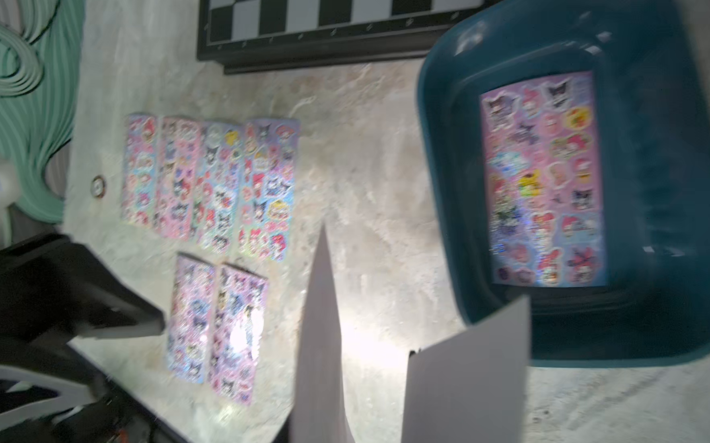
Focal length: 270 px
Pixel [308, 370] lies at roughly 8.5 cm from the camera.
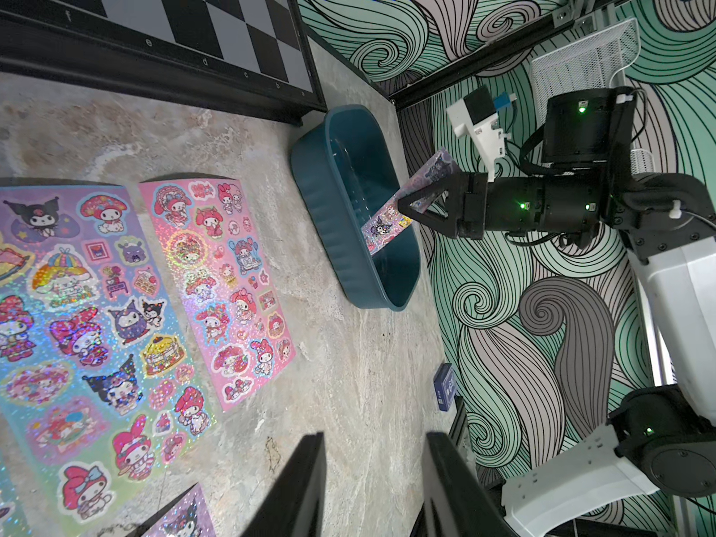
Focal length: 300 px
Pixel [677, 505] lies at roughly 55.8 cm from the camera.
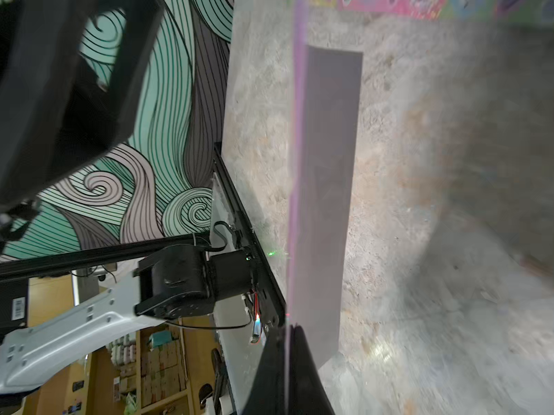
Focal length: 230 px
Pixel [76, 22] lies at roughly 7.4 cm from the camera.
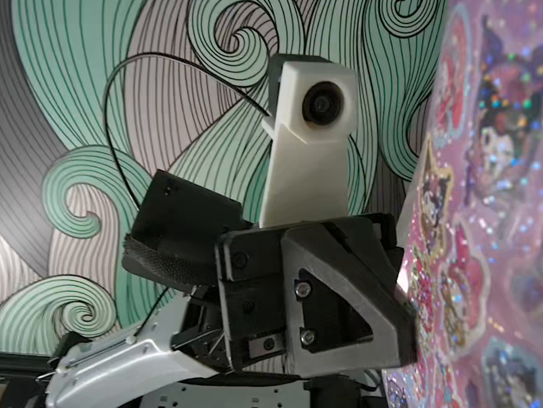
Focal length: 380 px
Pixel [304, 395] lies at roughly 48.2 cm from the camera.
